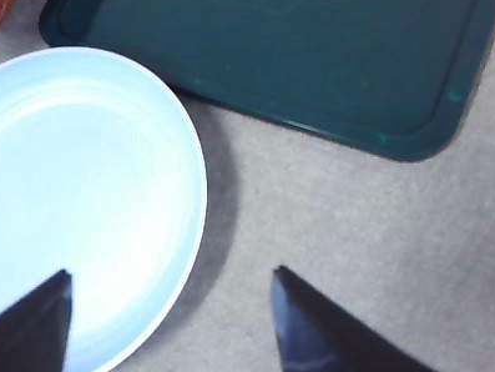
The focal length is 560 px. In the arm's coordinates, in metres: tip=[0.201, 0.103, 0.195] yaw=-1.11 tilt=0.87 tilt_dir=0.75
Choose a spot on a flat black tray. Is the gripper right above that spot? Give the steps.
Flat black tray: pixel (286, 3)
Going straight down, the gripper lands at: (286, 362)
Error right in the image ≈ 0.019 m
Error up in the image ≈ 0.198 m
Image right, in the arm's axes = (cos(yaw), sin(yaw)) = (cos(-1.11), sin(-1.11)) = (0.445, -0.896)
Image up, in the arm's axes = (-sin(yaw), cos(yaw)) = (0.896, 0.445)
Move = error right · image right + error up · image up = 0.019 · (0.445, -0.896) + 0.198 · (0.896, 0.445) = (0.186, 0.071) m
Target = tip + move = (0.201, 0.103) + (0.186, 0.071) = (0.387, 0.174) m
Length of the move = √(0.186² + 0.071²) = 0.199 m
Lined up (within 0.02 m)? 0.199 ≥ 0.02, so no
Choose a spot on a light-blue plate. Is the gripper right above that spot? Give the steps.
Light-blue plate: pixel (43, 209)
Going straight down, the gripper lands at: (286, 362)
Error right in the image ≈ -0.136 m
Error up in the image ≈ 0.089 m
Image right, in the arm's axes = (cos(yaw), sin(yaw)) = (cos(-1.11), sin(-1.11)) = (0.445, -0.896)
Image up, in the arm's axes = (-sin(yaw), cos(yaw)) = (0.896, 0.445)
Move = error right · image right + error up · image up = -0.136 · (0.445, -0.896) + 0.089 · (0.896, 0.445) = (0.019, 0.161) m
Target = tip + move = (0.201, 0.103) + (0.019, 0.161) = (0.220, 0.264) m
Length of the move = √(0.019² + 0.161²) = 0.162 m
Lined up (within 0.02 m)? 0.162 ≥ 0.02, so no
